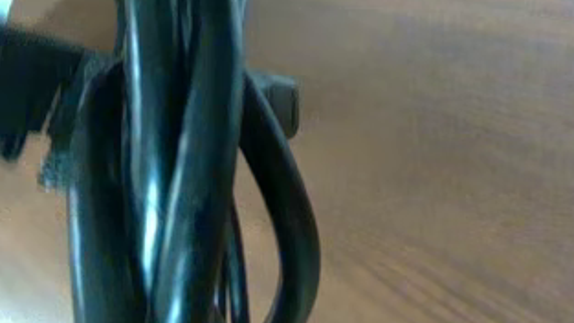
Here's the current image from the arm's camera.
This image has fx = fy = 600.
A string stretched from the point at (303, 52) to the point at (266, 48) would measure 4.9 centimetres.
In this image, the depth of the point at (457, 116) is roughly 55.4 centimetres.
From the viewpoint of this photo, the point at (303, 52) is 67.9 centimetres away.
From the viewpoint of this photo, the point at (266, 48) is 70.3 centimetres away.
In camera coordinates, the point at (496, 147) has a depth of 52.0 centimetres.
